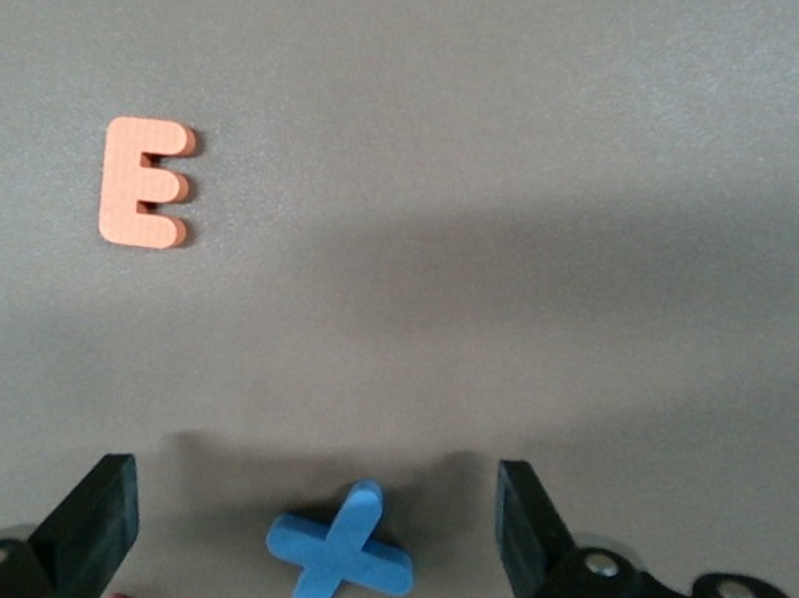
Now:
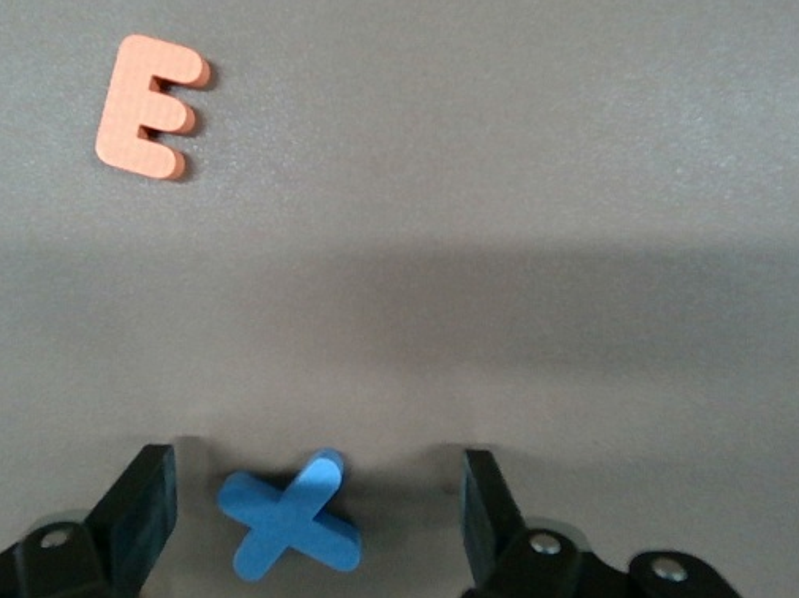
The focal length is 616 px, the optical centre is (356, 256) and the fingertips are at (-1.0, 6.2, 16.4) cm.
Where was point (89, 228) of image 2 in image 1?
[105, 304]
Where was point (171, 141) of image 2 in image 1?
[169, 210]
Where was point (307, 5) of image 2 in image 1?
[277, 61]
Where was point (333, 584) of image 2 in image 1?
out of view
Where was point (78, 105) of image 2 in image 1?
[77, 190]
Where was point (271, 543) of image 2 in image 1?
[325, 579]
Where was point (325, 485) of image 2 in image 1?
[367, 515]
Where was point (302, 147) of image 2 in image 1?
[294, 196]
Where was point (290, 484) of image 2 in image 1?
[334, 520]
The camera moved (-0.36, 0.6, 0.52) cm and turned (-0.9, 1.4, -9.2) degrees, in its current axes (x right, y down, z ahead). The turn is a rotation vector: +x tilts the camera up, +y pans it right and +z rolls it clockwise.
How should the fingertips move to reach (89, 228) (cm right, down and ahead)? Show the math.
Same point in image 1: (105, 304)
Lens distortion: small
Without the rotation = (105, 304) rotated by (0.9, -1.4, 9.2) degrees = (84, 252)
Parallax in y = 252 - 228 = 24 px
Pixels from centre = 252 - 256 = -4 px
Depth = (focal length × move down - pixels from centre × move ahead) / parallax = (616 × 0.6 - (-4) × 0.52) / 24 = (369.6 - (-2.08)) / 24 = 371.68 / 24 = 15.5 cm
Right of the camera = (x - centre x) × depth / focal length = (89 - 356) × 15.5 / 616 = -6.7 cm
Down from the camera = (y - centre y) × depth / focal length = (228 - 256) × 15.5 / 616 = -0.7 cm
Offset = (right, down, depth) - fingertips = (-6.7, -0.7, 15.5) - (-1.0, 6.2, 16.4) = (-5.7, -6.9, -0.9) cm
Between the fingers? no
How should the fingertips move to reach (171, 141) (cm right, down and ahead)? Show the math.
Same point in image 1: (169, 210)
Lens distortion: small
Without the rotation = (169, 210) rotated by (0.9, -1.4, 9.2) degrees = (163, 169)
Parallax in y = 169 - 141 = 28 px
Pixels from centre = 169 - 256 = -87 px
Depth = (focal length × move down - pixels from centre × move ahead) / parallax = (616 × 0.6 - (-87) × 0.52) / 28 = (369.6 - (-45.24)) / 28 = 414.84 / 28 = 14.8 cm
Right of the camera = (x - centre x) × depth / focal length = (171 - 356) × 14.8 / 616 = -4.4 cm
Down from the camera = (y - centre y) × depth / focal length = (141 - 256) × 14.8 / 616 = -2.8 cm
Offset = (right, down, depth) - fingertips = (-4.4, -2.8, 14.8) - (-1.0, 6.2, 16.4) = (-3.4, -9.0, -1.6) cm
Between the fingers? no
